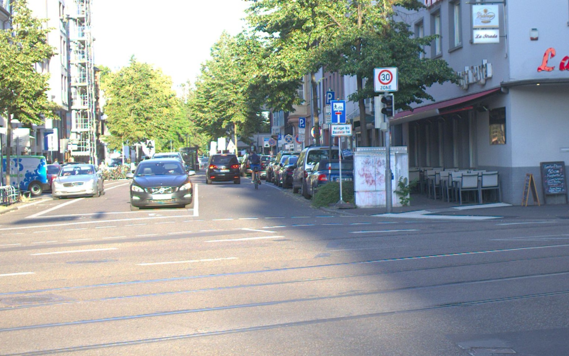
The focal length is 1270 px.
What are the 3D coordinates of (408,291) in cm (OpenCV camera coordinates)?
(131, 118, 1341)

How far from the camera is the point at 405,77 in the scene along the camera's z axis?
32.1 m

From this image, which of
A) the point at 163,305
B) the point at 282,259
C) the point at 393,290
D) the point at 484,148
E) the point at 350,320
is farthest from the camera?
the point at 484,148

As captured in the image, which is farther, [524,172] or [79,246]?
[524,172]

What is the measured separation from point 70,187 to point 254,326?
41.3m

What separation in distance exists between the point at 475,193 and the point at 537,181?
3743 millimetres

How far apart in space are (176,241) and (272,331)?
39.4ft

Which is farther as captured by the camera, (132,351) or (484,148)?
(484,148)

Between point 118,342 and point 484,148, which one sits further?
point 484,148

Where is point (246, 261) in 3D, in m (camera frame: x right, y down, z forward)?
(-0.52, 1.12, 17.20)

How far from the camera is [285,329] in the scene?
35.2 feet

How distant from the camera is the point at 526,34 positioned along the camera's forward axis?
110 feet

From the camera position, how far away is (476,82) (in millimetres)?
38627

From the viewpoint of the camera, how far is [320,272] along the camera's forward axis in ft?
51.4

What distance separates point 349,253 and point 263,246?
236 cm

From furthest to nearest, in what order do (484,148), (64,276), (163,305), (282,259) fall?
1. (484,148)
2. (282,259)
3. (64,276)
4. (163,305)

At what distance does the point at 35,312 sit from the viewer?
12.1 m

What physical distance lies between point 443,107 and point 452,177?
219 cm

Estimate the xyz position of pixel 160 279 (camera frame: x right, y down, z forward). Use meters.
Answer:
(-1.49, 1.21, 15.34)

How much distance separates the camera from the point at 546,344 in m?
9.67

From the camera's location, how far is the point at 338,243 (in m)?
20.5

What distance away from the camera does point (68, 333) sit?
34.9 ft

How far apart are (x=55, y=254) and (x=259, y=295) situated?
7395mm
